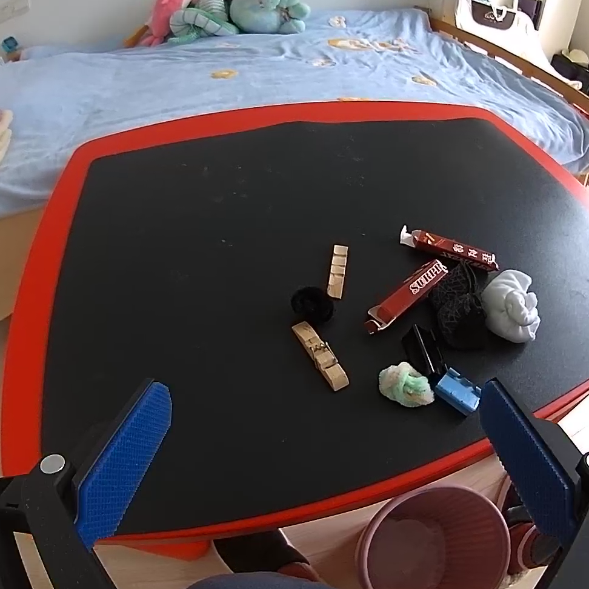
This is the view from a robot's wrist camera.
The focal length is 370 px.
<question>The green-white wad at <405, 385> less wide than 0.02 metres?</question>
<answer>No</answer>
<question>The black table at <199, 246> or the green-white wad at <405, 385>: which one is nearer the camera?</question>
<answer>green-white wad</answer>
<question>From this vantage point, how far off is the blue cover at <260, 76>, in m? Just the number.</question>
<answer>0.796</answer>
